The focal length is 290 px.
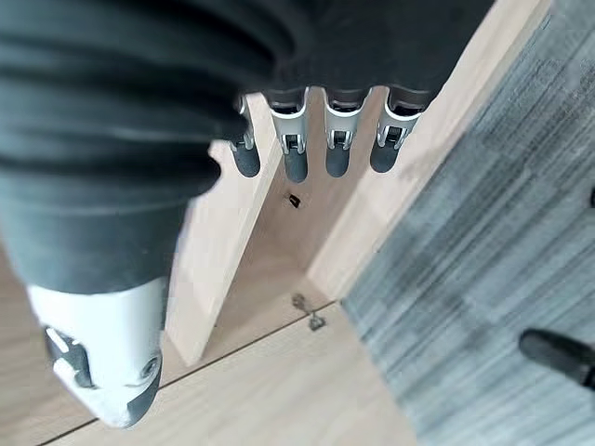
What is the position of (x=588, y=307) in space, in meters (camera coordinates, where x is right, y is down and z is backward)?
(0.501, 0.114, -0.469)

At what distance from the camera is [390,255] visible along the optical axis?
0.677 m

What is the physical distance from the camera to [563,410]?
0.510m

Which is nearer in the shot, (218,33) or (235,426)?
(218,33)

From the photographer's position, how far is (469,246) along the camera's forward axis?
22.58 inches

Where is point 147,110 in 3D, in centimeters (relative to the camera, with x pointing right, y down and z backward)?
(-2.1, -1.9, -4.5)

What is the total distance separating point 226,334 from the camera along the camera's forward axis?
53.5 cm

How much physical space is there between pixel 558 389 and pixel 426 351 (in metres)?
0.225

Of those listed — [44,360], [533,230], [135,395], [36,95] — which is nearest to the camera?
[36,95]

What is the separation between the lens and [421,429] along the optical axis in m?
0.690

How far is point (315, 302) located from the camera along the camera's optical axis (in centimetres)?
71.1

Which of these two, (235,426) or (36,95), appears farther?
(235,426)

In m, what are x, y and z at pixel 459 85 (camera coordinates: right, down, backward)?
(0.300, -0.256, -0.493)

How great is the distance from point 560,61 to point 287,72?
2.052ft

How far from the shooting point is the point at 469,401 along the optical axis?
61.5 cm

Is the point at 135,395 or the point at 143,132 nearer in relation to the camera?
the point at 143,132

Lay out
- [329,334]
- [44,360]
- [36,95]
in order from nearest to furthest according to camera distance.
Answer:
[36,95] → [44,360] → [329,334]

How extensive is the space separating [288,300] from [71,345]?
62.1 cm

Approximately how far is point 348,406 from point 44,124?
688mm

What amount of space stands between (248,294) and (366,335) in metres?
0.341

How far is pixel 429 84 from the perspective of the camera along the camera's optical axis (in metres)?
0.082

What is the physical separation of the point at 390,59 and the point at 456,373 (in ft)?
2.409

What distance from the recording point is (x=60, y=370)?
64mm
